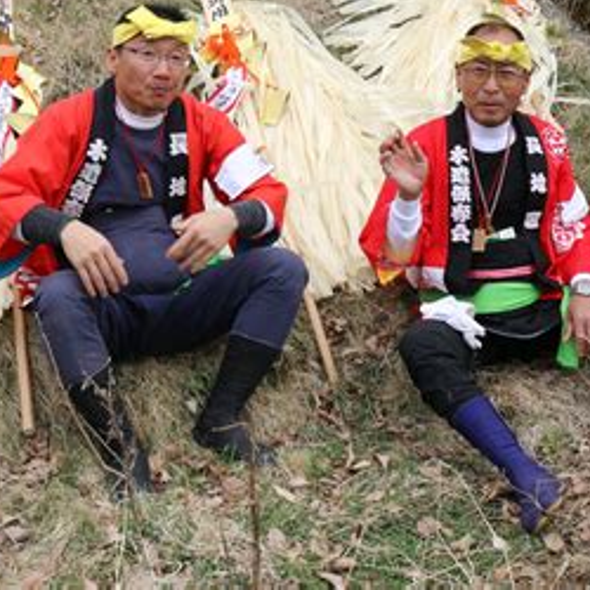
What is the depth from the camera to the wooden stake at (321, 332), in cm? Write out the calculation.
Opposite edges: (305, 289), (336, 385)
Actual span across the view ≈ 35.1 cm
Apparent span = √((336 − 305)² + (385 − 289)²) = 101 px
Focal length ≈ 1180 px
Depth = focal length × actual span / apparent span = 1180 × 35.1 / 101 = 410.1 cm
